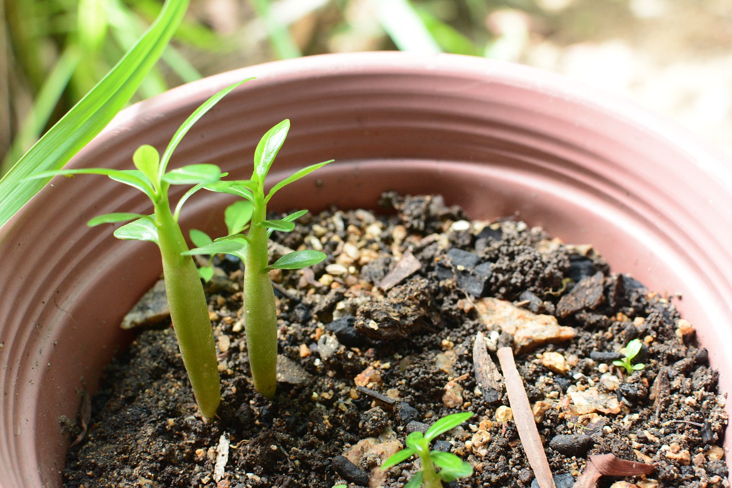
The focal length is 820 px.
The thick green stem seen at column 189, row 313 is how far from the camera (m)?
0.167 m
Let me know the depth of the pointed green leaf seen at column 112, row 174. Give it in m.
0.152 m
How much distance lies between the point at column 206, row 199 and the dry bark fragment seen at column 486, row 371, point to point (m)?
0.085 m
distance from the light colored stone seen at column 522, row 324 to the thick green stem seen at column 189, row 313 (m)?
0.085 m
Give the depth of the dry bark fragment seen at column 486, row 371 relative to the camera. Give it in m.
0.195 m
